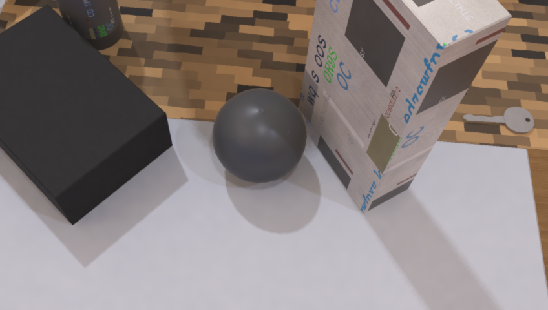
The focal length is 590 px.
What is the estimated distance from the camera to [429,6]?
0.270m

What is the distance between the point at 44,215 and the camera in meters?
0.415

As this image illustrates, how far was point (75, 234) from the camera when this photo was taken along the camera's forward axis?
0.410 m

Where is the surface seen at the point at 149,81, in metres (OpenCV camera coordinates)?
(-0.100, -0.059, 0.473)

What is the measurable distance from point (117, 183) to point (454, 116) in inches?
10.52

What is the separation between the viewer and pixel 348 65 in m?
0.347

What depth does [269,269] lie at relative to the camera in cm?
40.6

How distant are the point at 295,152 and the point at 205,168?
79mm

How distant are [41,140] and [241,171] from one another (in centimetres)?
13.4

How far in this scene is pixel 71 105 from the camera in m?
0.404

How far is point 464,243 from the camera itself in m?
0.422

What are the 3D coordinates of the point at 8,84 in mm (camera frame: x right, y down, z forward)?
(-185, -49, 409)

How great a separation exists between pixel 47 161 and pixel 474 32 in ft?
0.891

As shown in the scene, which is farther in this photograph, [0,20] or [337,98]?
[0,20]

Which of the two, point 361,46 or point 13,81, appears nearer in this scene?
point 361,46

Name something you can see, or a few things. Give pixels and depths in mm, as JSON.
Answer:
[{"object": "ball", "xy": [259, 135], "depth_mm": 383}, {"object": "box", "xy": [72, 115], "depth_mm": 400}, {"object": "key", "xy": [508, 119], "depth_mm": 471}]

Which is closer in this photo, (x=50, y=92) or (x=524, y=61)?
(x=50, y=92)

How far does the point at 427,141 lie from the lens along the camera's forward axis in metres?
0.364
